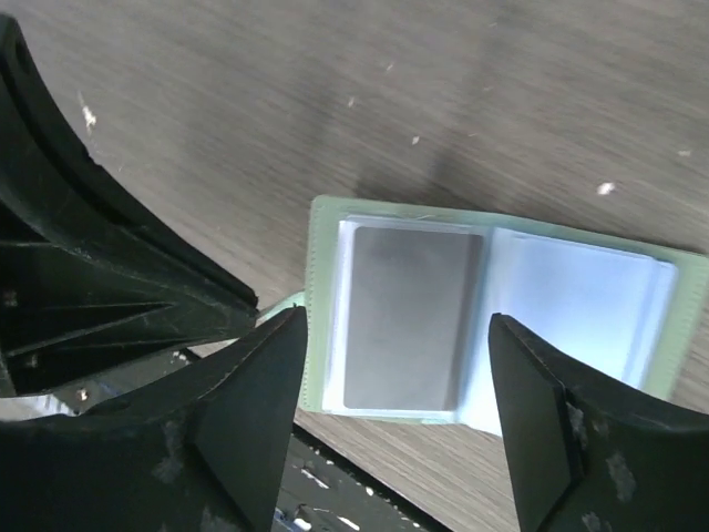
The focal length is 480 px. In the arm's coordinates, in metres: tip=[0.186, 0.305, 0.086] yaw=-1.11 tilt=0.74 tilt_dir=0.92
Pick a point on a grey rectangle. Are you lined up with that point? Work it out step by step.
Grey rectangle: pixel (414, 266)
Where the gripper would land, going straight down: (444, 280)
Gap right in the picture ≈ -0.011 m
Gap up in the picture ≈ 0.007 m
Picture right, in the arm's axes = (cos(yaw), sin(yaw)) = (cos(-1.11), sin(-1.11)) = (0.445, -0.896)
Picture up, in the arm's axes = (-sin(yaw), cos(yaw)) = (0.896, 0.445)
Move = gap right * picture right + gap up * picture up = -0.011 * (0.445, -0.896) + 0.007 * (0.896, 0.445) = (0.001, 0.013) m
New position = tip + move = (0.186, 0.305) + (0.001, 0.013) = (0.187, 0.318) m
Length of the move = sqrt(0.001^2 + 0.013^2) = 0.013 m
Lined up (within 0.02 m)? 0.013 < 0.02, so yes
